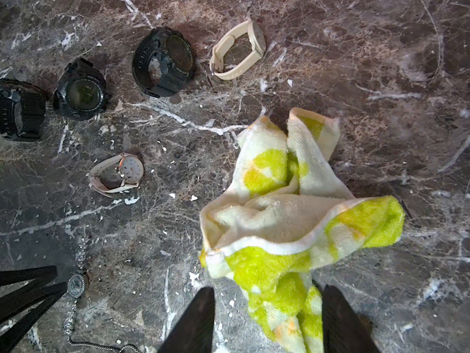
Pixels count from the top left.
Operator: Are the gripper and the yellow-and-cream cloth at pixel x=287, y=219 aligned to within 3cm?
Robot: No.
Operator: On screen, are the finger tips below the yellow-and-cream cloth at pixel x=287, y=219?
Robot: Yes.
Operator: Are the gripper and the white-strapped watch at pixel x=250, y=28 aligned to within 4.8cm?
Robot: No.
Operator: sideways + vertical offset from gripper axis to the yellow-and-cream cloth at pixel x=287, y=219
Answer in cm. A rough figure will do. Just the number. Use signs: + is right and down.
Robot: [2, 4]
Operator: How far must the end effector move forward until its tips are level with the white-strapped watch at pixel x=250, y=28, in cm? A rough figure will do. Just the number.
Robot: 23
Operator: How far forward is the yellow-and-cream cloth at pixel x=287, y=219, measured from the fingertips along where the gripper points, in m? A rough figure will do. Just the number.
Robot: 0.09
